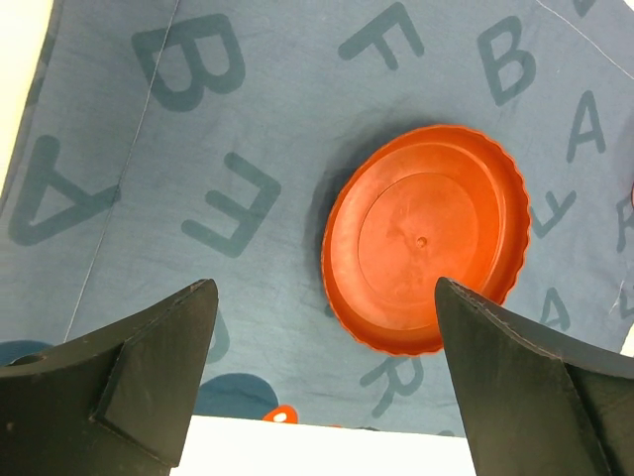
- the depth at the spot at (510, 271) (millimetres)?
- about 319 millimetres
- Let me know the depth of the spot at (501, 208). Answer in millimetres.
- about 311 millimetres
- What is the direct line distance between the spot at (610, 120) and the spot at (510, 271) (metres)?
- about 0.175 metres
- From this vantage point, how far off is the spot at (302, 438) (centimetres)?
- about 30.5 centimetres
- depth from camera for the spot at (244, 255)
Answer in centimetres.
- about 25.3 centimetres
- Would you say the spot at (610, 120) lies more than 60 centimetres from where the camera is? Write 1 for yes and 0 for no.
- 0
